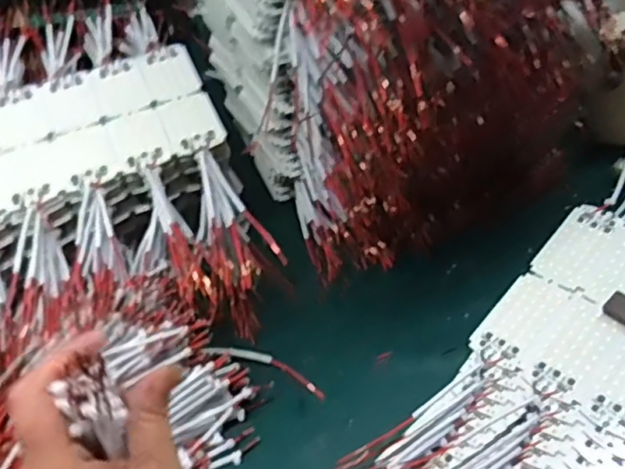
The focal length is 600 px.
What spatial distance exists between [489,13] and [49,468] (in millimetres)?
386

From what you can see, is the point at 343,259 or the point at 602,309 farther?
the point at 343,259

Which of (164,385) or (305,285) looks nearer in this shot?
(164,385)

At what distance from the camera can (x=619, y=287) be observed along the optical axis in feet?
1.527

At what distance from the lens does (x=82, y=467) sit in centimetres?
27.0

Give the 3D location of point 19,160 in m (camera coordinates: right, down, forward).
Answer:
(-0.265, -0.065, 0.606)

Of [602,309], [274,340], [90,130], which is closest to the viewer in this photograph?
[602,309]

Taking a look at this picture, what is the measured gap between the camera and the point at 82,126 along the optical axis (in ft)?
2.062

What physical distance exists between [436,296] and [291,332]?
141 millimetres

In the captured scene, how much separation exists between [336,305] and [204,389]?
0.494 feet

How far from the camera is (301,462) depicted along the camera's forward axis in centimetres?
47.3

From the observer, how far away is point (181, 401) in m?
0.484

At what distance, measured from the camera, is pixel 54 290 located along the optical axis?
522mm

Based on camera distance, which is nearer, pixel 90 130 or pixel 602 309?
pixel 602 309

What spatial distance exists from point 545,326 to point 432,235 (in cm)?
16.4

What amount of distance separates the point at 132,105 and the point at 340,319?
0.299 m

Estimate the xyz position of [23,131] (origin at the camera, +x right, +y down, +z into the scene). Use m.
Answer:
(-0.273, -0.096, 0.634)

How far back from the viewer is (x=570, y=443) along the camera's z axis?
0.405m

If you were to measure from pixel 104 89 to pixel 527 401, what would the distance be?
1.685 ft

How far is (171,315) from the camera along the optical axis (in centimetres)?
52.5

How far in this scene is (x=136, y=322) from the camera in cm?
49.8

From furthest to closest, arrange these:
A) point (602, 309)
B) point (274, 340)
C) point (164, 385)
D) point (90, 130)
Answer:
point (90, 130) > point (274, 340) > point (602, 309) > point (164, 385)

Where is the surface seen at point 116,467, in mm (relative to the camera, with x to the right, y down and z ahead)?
(-86, 106, 278)
